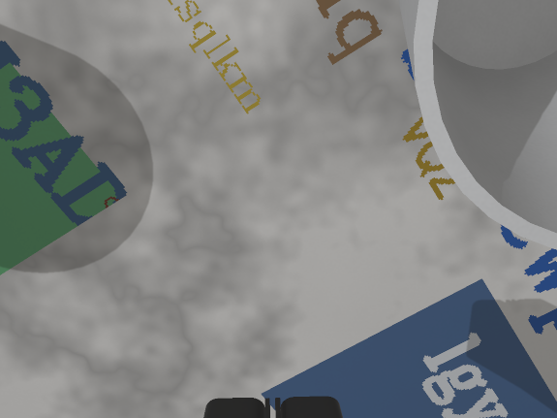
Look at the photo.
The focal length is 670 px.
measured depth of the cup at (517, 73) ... 18.0 cm
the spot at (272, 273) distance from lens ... 21.5 cm
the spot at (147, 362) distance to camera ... 22.9 cm
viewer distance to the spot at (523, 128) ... 15.6 cm
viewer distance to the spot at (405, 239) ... 21.1 cm
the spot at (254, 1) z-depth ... 17.7 cm
